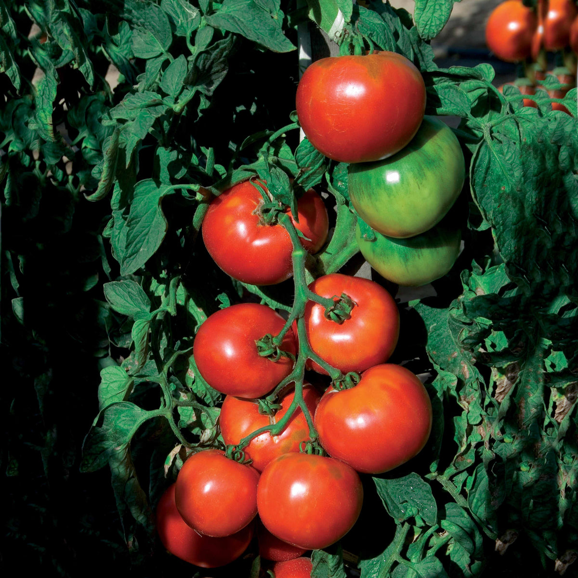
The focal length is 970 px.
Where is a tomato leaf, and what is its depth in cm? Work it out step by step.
Location: (407, 497)
Opposite edges: (373, 480), (437, 511)
Size in the image = √((437 - 373)² + (511 - 480)²) = 71 px
Physical size ≈ 5.0 cm
Depth = focal length × physical size / size in the image = 970 × 5.0 / 71 = 68.3 cm
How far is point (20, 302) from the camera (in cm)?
77.2
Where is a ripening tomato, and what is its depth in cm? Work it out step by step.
Location: (361, 105)
Opposite edges: (297, 114), (424, 96)
Size in the image = √((424 - 297)² + (114 - 96)²) = 128 px
Physical size ≈ 8.2 cm
Depth = focal length × physical size / size in the image = 970 × 8.2 / 128 = 62.1 cm
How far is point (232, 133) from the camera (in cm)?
75.4
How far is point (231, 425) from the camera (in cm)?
71.0
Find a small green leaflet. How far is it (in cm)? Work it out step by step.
Location: (144, 225)
Opposite edges: (132, 272), (153, 181)
Size in the image = √((153 - 132)² + (272 - 181)²) = 93 px
Physical size ≈ 6.5 cm
Depth = focal length × physical size / size in the image = 970 × 6.5 / 93 = 67.8 cm
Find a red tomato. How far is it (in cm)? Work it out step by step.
Location: (256, 237)
Opposite edges: (203, 236), (327, 231)
Size in the image = √((327 - 203)² + (236 - 231)²) = 124 px
Physical size ≈ 8.8 cm
Depth = focal length × physical size / size in the image = 970 × 8.8 / 124 = 68.8 cm
